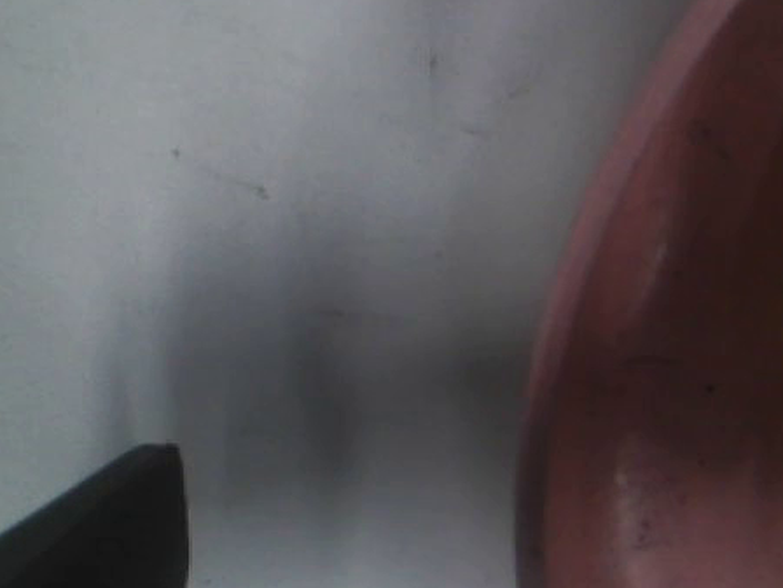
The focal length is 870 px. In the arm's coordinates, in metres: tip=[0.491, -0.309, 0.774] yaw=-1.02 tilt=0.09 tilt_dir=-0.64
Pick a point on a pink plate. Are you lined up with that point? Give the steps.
Pink plate: pixel (642, 419)
Where the gripper would land: (490, 440)
Offset right in the picture ≈ 0.020 m
Offset up in the picture ≈ 0.010 m
Picture right, in the arm's axes = (cos(yaw), sin(yaw)) = (cos(-1.02), sin(-1.02)) = (0.523, -0.852)
Picture up, in the arm's axes = (-sin(yaw), cos(yaw)) = (0.852, 0.523)
Move = offset right × picture right + offset up × picture up = 0.020 × (0.523, -0.852) + 0.010 × (0.852, 0.523) = (0.019, -0.012) m
Target = tip + move = (0.491, -0.309) + (0.019, -0.012) = (0.510, -0.321) m
Length of the move = √(0.019² + (-0.012)²) = 0.022 m
Lined up (within 0.02 m)? 0.022 ≥ 0.02, so no
